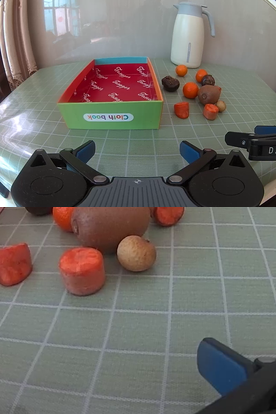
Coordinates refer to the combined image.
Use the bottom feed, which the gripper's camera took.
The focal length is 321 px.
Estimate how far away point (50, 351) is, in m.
0.190
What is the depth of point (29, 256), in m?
0.254
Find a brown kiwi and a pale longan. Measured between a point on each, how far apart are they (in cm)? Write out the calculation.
Brown kiwi: at (111, 219), depth: about 23.0 cm
Pale longan: at (135, 253), depth: about 22.0 cm
Offset across the image: about 3.0 cm
Depth offset = 23.0 - 22.0 = 1.0 cm
Distance = sqrt(offset across the image^2 + depth offset^2) = sqrt(3.0^2 + 1.0^2) = 3.2 cm
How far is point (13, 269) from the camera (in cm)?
24.2
